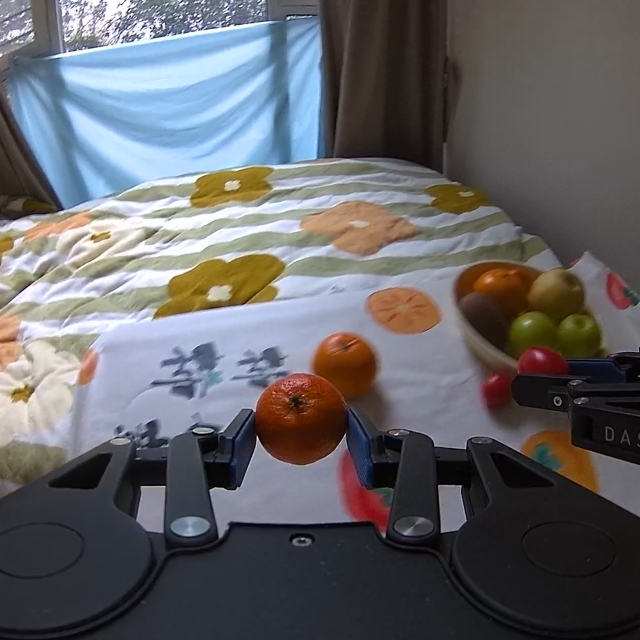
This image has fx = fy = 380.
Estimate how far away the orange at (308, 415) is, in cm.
14.1
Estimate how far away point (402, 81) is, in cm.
125.9
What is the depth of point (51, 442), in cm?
48.6
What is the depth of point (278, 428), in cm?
13.3
